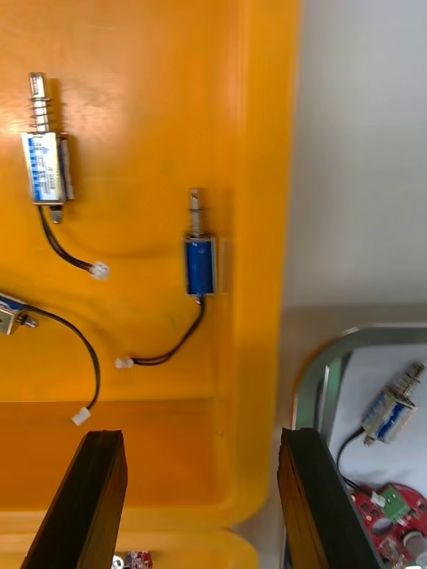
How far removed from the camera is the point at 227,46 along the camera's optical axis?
5.74 inches

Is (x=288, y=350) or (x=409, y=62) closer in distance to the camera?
(x=409, y=62)

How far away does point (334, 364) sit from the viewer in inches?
8.07

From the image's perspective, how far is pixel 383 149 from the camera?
0.165 meters

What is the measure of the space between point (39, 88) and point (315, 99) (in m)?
0.119

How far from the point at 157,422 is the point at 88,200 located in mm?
128

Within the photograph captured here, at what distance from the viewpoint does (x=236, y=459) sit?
0.480 feet

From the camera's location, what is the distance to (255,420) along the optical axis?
0.454 feet

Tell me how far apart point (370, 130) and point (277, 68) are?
0.294ft

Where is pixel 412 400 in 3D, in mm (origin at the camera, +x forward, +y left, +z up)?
(218, -131, -79)

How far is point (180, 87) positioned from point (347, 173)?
3.46 inches

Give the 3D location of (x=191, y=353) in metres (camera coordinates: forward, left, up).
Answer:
(0.202, 0.008, -0.045)

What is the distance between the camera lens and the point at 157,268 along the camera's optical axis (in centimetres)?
18.2

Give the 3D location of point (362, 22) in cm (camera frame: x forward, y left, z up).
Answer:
(14.6, -6.6, 10.7)

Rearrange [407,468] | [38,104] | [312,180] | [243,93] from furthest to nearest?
[407,468], [312,180], [38,104], [243,93]

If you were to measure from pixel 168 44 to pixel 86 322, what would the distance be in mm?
141

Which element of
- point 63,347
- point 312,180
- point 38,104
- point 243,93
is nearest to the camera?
point 243,93

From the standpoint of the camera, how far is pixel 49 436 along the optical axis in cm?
19.3

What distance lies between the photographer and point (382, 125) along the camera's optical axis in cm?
16.1

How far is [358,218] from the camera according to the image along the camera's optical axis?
0.177m

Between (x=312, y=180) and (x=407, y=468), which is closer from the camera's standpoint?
(x=312, y=180)

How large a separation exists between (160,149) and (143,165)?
0.011 meters

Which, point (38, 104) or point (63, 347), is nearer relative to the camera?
point (38, 104)
